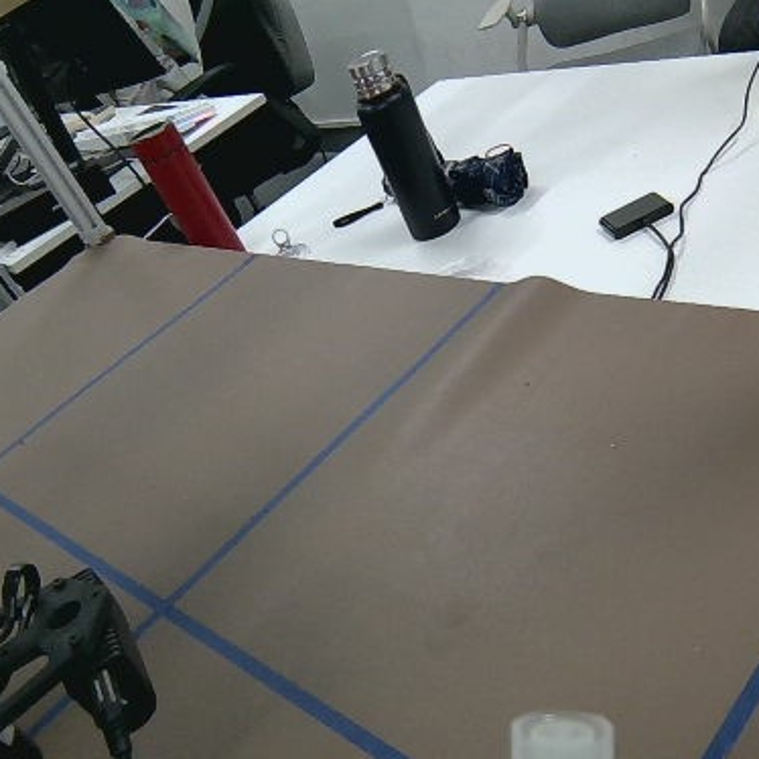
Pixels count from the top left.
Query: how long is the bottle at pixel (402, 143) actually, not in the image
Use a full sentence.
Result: The object referred to as the bottle at pixel (402, 143) is roughly 232 mm long.
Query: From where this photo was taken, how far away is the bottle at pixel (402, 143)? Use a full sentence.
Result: Relative to the camera, the bottle at pixel (402, 143) sits at a depth of 1141 mm.
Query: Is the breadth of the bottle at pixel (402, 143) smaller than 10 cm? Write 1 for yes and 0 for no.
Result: 1
